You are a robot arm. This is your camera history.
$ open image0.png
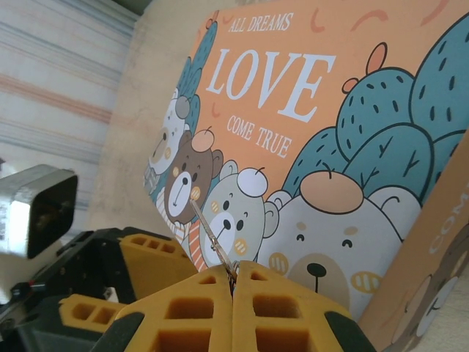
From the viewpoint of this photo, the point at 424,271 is 8.9 cm away.
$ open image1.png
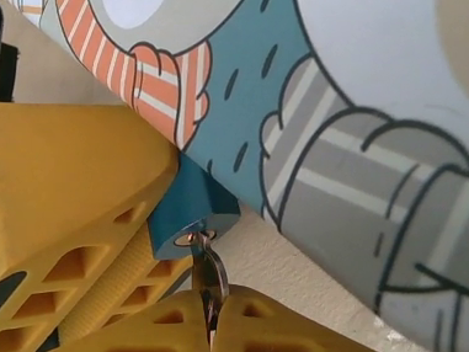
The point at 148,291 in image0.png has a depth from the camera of 21.6 cm.
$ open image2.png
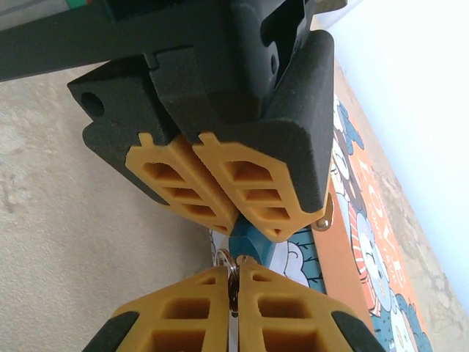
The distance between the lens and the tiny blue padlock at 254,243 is 9.7 cm.
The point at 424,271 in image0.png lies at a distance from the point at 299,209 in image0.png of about 4.3 cm.
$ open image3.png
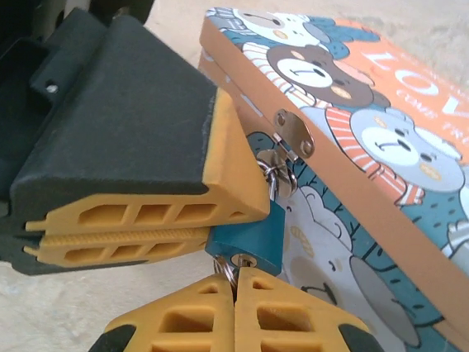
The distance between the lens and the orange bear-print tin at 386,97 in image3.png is 14.1 cm.
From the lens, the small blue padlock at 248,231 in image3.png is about 9.9 cm away.
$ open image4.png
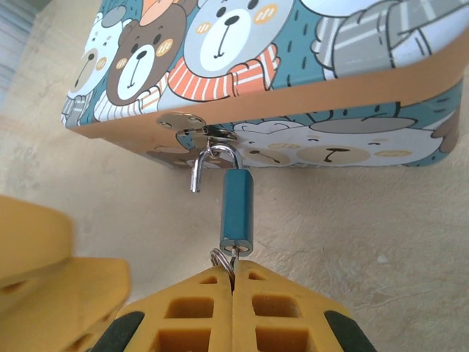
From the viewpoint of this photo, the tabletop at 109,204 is 23.3 cm away.
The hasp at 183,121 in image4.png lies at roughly 10.7 cm from the camera.
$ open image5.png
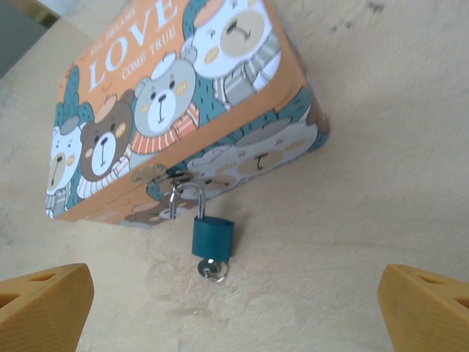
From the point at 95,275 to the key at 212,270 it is 13.6 cm.
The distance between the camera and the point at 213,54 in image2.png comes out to 4.2 cm.
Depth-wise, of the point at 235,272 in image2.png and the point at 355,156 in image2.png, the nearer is the point at 235,272 in image2.png.
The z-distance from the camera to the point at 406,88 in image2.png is 54.6 cm.
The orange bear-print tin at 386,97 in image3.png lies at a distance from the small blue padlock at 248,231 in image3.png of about 9.1 cm.
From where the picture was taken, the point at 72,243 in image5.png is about 29.3 cm away.
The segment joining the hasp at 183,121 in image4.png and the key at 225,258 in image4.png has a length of 5.1 cm.
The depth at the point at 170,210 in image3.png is 8.1 cm.
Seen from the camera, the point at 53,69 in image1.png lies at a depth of 24.4 cm.
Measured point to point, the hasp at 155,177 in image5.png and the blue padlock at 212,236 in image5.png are 4.9 cm apart.
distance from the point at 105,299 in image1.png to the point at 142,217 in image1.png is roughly 3.1 cm
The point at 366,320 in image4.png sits 11.0 cm from the camera.
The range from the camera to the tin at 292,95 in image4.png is 7.7 cm.
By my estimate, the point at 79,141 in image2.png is 15.7 cm from the camera.
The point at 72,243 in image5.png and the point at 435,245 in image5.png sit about 30.6 cm from each other.
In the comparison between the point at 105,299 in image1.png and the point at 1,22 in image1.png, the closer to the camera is the point at 105,299 in image1.png.
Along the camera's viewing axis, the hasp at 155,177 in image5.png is 15.4 cm out.
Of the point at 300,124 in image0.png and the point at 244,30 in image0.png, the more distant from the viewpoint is the point at 244,30 in image0.png.
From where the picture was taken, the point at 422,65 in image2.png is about 52.3 cm away.
